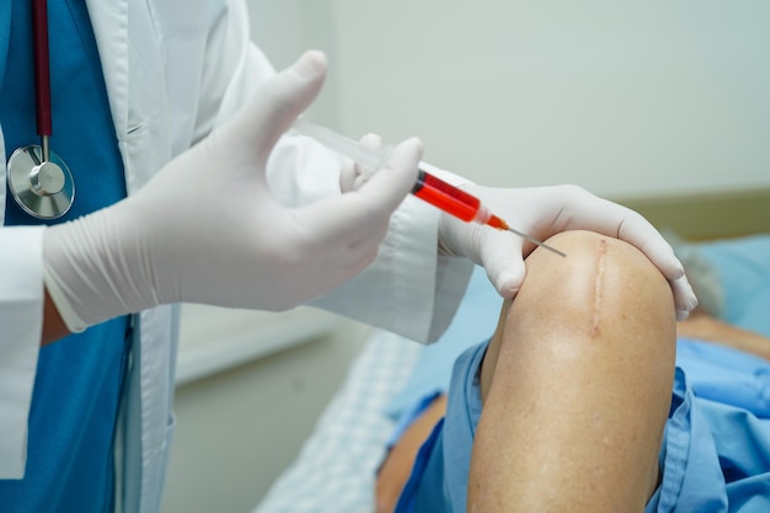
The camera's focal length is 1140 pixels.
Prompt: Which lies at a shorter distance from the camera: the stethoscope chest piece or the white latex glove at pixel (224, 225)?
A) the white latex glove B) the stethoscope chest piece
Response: A

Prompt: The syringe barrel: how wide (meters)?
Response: 0.015 m

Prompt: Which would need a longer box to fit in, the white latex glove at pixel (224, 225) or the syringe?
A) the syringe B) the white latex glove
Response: B

